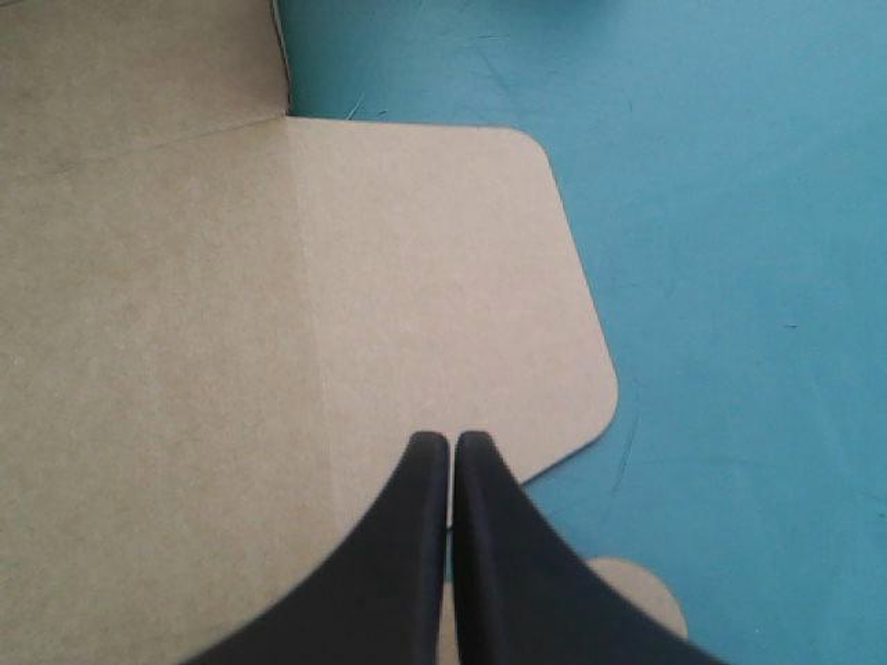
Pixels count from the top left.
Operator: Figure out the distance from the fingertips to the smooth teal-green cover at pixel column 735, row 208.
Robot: I estimate 18.3 cm.
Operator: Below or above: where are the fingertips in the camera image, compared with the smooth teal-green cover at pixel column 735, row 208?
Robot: The fingertips appear below the smooth teal-green cover at pixel column 735, row 208 in the camera image.
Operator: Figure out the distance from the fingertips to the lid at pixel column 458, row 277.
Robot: I estimate 13.1 cm.
